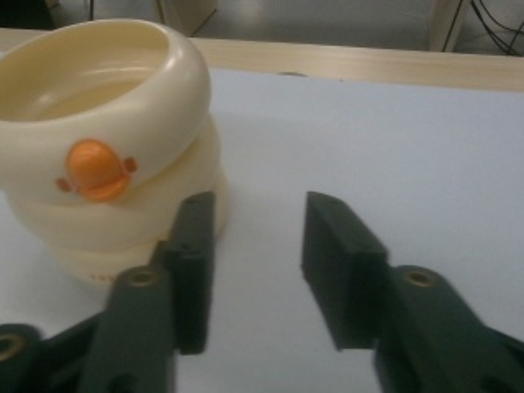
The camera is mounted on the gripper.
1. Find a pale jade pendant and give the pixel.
not found
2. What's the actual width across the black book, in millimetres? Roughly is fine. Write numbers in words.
no black book in view
3. Jaw opening for the orange beak-like knob, in millimetres? Roughly is fine. Write numbers in words.
eighteen millimetres
